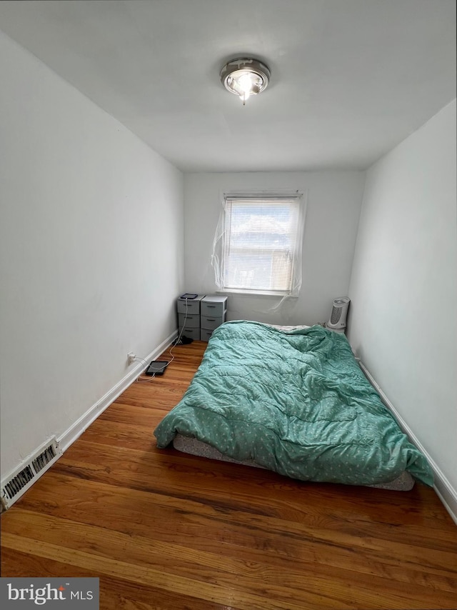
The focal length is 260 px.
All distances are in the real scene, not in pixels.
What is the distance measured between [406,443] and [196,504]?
1.15 m

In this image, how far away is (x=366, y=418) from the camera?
1588 millimetres

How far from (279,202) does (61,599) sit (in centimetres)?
336

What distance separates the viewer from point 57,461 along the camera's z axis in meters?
1.49

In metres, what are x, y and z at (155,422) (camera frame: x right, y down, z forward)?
(-0.52, 0.83, 1.83)

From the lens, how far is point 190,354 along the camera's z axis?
2922 mm

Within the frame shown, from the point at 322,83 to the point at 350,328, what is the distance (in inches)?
91.1

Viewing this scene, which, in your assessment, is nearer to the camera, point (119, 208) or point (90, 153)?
point (90, 153)

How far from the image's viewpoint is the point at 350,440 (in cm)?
143

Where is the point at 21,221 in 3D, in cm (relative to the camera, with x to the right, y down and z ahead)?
(-99, -40, 123)

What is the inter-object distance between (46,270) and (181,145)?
1.65 metres

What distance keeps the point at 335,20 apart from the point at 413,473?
204 cm

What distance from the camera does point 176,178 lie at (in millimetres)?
3076

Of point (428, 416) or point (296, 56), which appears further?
point (428, 416)

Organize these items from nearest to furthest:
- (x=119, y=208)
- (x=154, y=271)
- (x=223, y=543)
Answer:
(x=223, y=543), (x=119, y=208), (x=154, y=271)

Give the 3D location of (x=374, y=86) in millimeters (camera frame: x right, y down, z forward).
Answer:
(725, -1083, 1280)

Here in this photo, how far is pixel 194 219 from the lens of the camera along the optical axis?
3383 mm

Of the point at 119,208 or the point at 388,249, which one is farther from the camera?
the point at 119,208

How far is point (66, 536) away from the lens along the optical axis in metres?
1.11

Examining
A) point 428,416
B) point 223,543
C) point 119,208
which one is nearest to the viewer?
point 223,543

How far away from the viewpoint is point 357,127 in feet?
5.83

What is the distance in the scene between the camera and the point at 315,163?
2.74 meters

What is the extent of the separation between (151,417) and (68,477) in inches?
23.0
